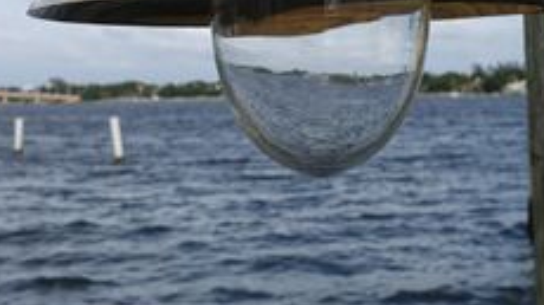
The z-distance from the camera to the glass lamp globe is 567 millimeters.
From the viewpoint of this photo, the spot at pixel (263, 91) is 577 millimeters away.
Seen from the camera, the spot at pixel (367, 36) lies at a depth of 562 millimeters.
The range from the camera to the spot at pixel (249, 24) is 570 millimeters.
